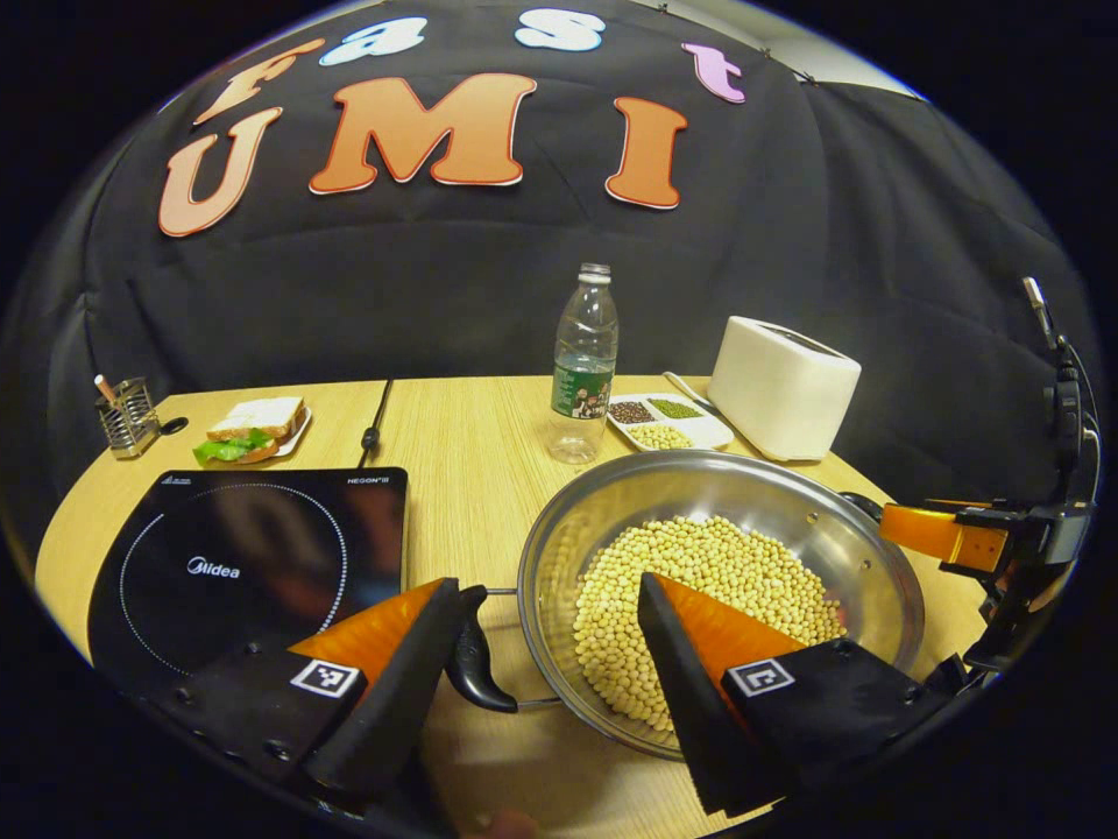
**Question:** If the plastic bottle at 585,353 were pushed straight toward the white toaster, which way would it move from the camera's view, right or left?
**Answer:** Right

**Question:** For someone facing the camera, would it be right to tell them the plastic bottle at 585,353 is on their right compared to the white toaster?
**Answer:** Yes

